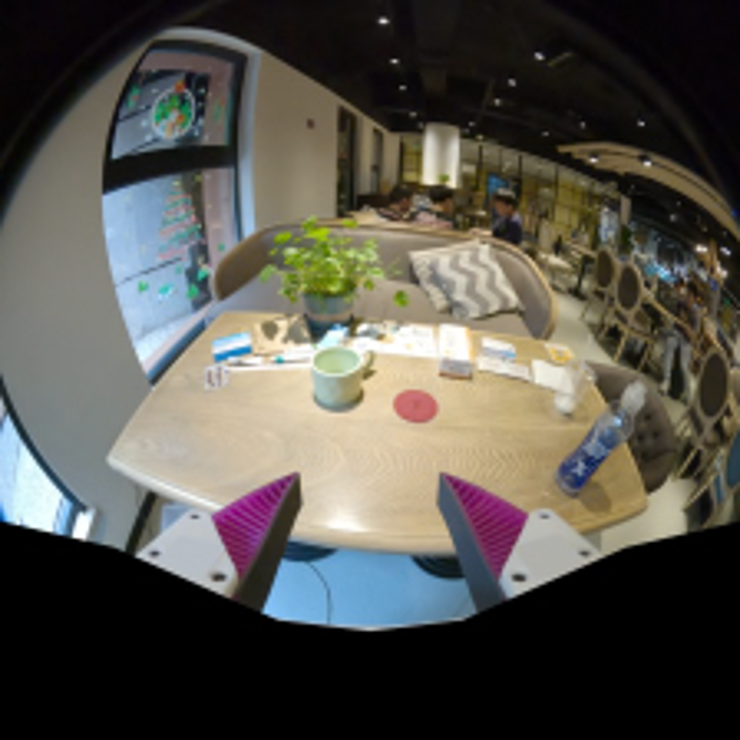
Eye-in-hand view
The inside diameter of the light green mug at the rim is 9.2 cm.
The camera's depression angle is 38°.
